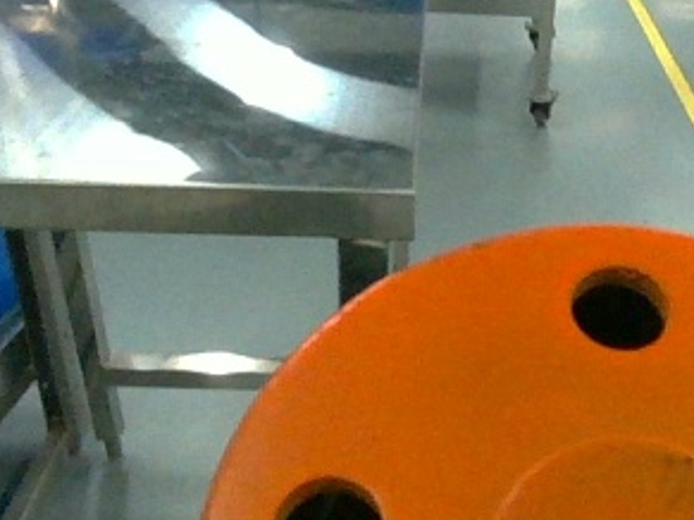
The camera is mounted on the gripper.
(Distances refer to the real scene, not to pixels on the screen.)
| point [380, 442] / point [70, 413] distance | 1.546 m |
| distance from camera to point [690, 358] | 0.077 m |
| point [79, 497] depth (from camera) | 1.534 m |
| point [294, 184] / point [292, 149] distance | 0.061 m |
